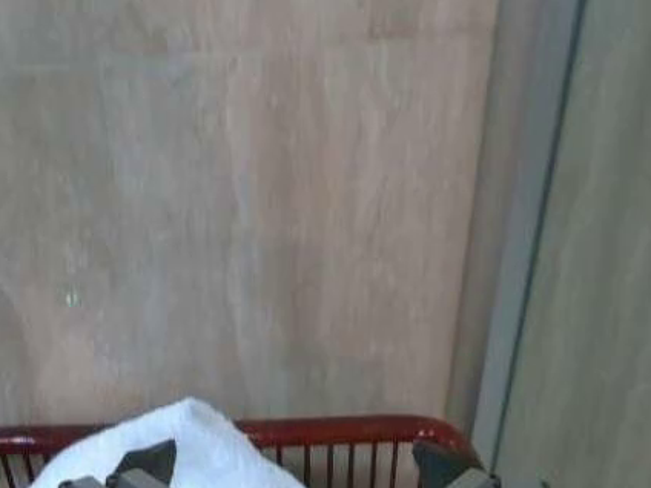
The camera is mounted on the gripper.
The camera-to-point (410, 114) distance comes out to 348 millimetres.
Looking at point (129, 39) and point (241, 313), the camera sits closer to point (129, 39).
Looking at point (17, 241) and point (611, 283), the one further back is point (611, 283).
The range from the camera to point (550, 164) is 335 millimetres.
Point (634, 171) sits 379 millimetres from the camera.
